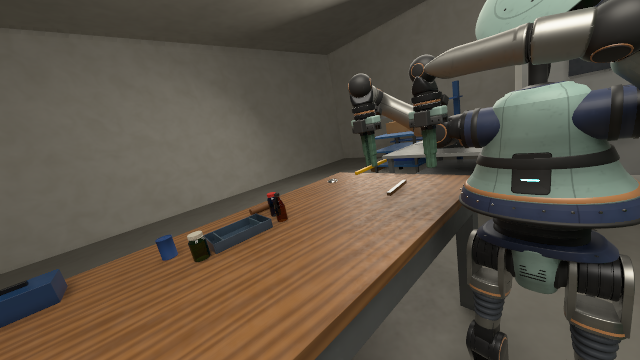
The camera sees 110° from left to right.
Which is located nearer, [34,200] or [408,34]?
[34,200]

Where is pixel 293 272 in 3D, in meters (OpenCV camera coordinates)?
(-0.091, 0.317, 0.778)

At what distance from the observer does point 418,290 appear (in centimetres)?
178.6

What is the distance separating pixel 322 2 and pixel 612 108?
230.86 inches

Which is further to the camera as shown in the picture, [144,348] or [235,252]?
[235,252]

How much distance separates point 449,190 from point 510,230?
1.795 feet

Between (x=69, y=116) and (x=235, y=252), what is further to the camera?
(x=69, y=116)

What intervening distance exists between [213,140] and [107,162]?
7.177ft

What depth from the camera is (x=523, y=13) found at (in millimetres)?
523

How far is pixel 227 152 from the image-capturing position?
633.1 centimetres

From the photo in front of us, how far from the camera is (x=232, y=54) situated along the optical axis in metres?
6.31

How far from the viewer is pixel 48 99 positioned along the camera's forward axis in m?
4.18

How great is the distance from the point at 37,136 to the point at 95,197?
136.8 cm

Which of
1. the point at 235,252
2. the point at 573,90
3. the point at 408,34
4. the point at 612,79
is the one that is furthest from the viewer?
the point at 408,34

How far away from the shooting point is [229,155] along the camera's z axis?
637.0cm

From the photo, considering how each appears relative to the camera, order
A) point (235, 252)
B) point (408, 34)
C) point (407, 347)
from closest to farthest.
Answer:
1. point (235, 252)
2. point (407, 347)
3. point (408, 34)

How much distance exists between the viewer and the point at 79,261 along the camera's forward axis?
12.419 feet

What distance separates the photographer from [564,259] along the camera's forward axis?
0.62m

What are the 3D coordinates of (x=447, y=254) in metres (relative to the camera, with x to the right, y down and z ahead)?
(1.205, 0.704, 2.145)

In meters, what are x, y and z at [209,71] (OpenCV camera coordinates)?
(-2.896, -2.843, 5.945)

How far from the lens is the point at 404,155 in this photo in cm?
300.6

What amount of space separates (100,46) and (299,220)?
622.1 cm

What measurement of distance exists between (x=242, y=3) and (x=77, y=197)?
5.01 meters
